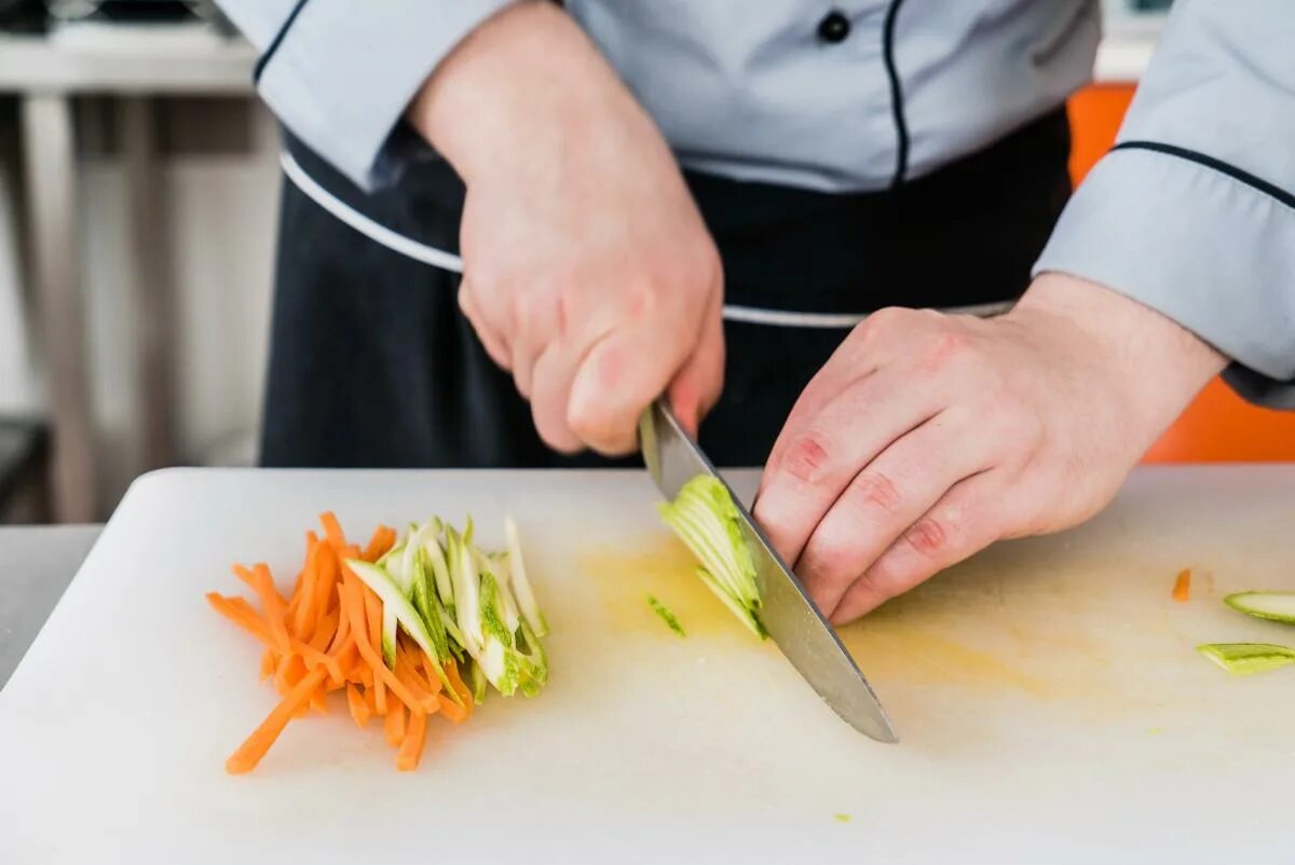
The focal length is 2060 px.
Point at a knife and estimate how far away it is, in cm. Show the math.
Pixel: (773, 586)
Endpoints: (643, 412), (885, 741)
Span in pixels = √((885 - 643)² + (741 - 412)²) = 408 px
True span ≈ 14.6 cm
Depth = focal length × true span / span in pixels = 2060 × 14.6 / 408 = 73.7 cm
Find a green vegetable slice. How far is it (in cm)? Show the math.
Pixel: (718, 546)
Endpoints: (687, 482), (762, 639)
Span in pixels = √((762 - 687)² + (639 - 482)²) = 174 px
True span ≈ 6.6 cm
Depth = focal length × true span / span in pixels = 2060 × 6.6 / 174 = 78.1 cm
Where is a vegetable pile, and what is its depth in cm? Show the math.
Pixel: (391, 632)
Endpoints: (264, 650), (539, 608)
Span in pixels = √((539 - 264)² + (650 - 608)²) = 278 px
True span ≈ 10.1 cm
Depth = focal length × true span / span in pixels = 2060 × 10.1 / 278 = 74.8 cm
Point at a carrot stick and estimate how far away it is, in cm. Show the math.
Pixel: (382, 670)
Endpoints: (348, 586), (426, 711)
Span in pixels = √((426 - 348)² + (711 - 586)²) = 147 px
True span ≈ 5.2 cm
Depth = focal length × true span / span in pixels = 2060 × 5.2 / 147 = 72.9 cm
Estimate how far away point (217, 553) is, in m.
0.826
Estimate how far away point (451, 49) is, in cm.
83.4
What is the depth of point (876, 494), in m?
0.754
